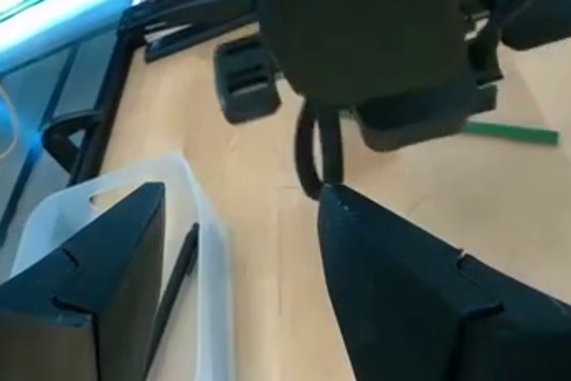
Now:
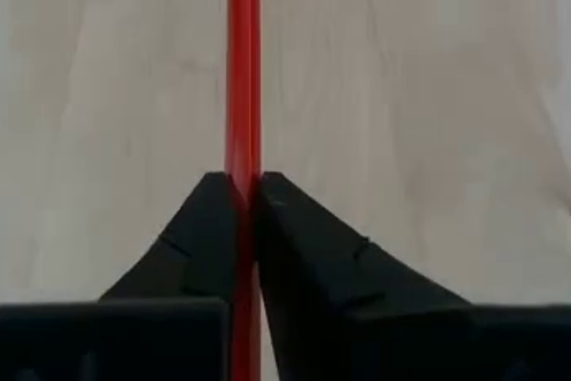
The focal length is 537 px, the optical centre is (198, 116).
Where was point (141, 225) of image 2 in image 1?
out of view
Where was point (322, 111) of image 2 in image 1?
out of view
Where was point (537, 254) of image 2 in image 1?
out of view
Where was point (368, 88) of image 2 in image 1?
out of view
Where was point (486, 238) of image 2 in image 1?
out of view
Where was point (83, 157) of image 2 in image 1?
out of view
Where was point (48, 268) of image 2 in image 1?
out of view
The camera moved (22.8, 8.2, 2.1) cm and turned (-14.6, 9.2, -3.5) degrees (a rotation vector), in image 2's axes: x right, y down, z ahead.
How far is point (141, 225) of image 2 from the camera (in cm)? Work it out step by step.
Match in image 1: out of view, so can't triangulate
Depth by eye ≈ 20.1 cm
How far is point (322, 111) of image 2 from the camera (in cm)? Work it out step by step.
Match in image 1: out of view, so can't triangulate
Depth by eye ≈ 20.1 cm
